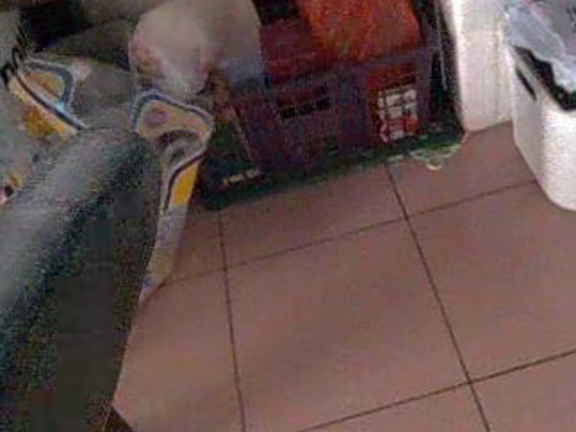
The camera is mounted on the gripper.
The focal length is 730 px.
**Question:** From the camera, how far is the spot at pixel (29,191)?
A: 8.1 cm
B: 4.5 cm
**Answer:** A

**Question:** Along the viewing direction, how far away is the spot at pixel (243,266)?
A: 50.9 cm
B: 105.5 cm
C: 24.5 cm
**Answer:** B

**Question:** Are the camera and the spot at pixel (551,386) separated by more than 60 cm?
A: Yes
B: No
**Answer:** A

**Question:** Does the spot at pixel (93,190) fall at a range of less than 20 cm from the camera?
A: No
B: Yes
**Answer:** B

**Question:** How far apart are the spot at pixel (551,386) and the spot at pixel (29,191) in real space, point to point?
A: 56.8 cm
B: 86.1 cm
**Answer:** B

